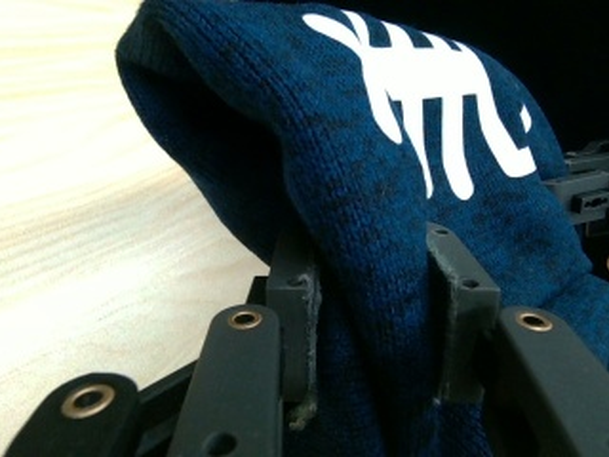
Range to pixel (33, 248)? Approximately 203 mm.
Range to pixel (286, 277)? Approximately 80 mm.
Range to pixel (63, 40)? Approximately 296 mm.
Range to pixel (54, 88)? Approximately 267 mm.
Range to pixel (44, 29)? Approximately 293 mm.
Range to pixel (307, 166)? Approximately 78 mm.
